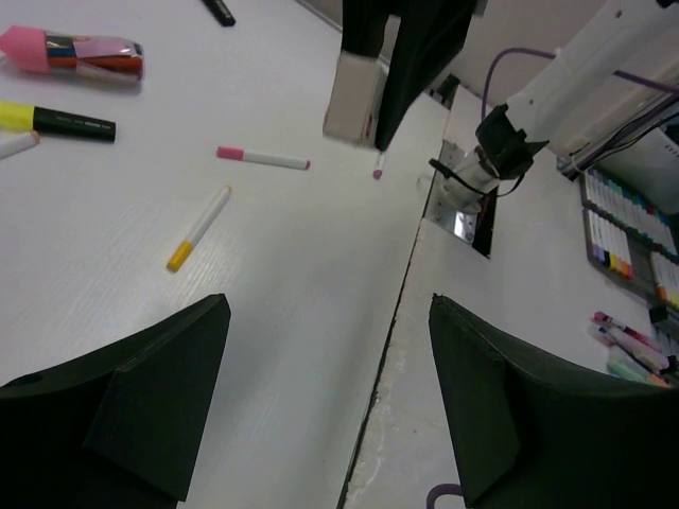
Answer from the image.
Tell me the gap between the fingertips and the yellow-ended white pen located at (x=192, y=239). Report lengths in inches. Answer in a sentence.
Measured at the fingertips, my distance to the yellow-ended white pen located at (x=192, y=239) is 12.8 inches.
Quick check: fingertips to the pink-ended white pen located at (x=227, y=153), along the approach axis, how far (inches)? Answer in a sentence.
Counting only the direction the gripper points, the pink-ended white pen located at (x=227, y=153) is ahead of the jaw tips by 13.5 inches.
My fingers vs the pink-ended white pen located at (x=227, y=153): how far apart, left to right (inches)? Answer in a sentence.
The lateral shift required before the jaws line up with the pink-ended white pen located at (x=227, y=153) is 5.2 inches to the left.
